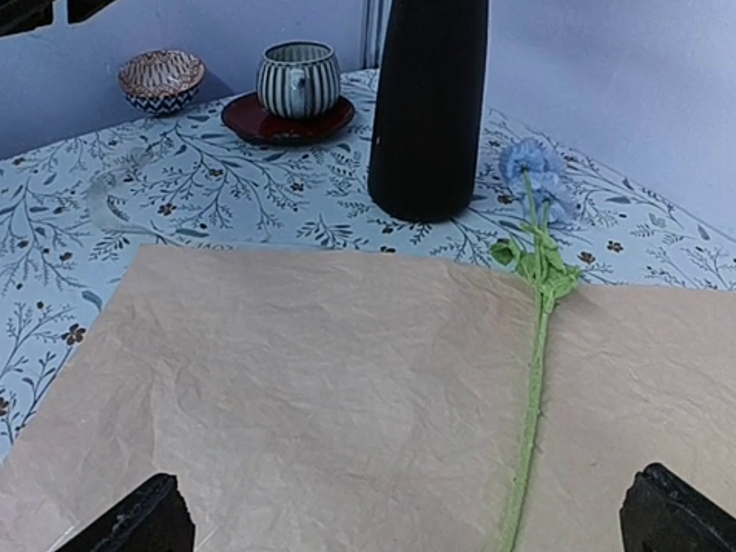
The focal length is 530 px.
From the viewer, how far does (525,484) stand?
10.44 inches

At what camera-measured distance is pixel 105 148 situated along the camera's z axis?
0.547 meters

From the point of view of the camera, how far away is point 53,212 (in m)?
0.447

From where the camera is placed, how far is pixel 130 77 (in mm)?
603

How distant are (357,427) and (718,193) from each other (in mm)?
445

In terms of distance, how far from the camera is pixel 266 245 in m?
0.423

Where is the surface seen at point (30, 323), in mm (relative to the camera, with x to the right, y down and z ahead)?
(-253, 39, 338)

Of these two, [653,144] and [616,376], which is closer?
[616,376]

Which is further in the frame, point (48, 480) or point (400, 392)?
point (400, 392)

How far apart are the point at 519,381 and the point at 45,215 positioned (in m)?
0.443

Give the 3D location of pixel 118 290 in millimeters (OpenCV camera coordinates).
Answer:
(-190, 13, 370)

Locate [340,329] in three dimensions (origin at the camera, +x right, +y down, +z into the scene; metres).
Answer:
(-0.019, 0.036, 0.353)

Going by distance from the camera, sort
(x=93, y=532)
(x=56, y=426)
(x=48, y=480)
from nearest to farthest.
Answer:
(x=93, y=532) → (x=48, y=480) → (x=56, y=426)

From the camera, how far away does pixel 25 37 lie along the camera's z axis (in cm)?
51.5

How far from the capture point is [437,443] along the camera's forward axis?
0.944 ft

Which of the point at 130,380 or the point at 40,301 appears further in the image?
the point at 40,301

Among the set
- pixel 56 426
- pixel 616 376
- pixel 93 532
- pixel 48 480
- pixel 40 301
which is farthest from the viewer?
pixel 40 301

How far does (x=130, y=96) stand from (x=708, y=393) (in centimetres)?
67.6

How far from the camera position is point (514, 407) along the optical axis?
307 millimetres

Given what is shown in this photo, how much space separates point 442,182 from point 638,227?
0.212 m

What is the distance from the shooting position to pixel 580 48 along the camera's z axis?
53.4 centimetres

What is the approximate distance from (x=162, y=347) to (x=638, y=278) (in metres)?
0.380

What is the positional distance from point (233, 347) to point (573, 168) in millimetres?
425
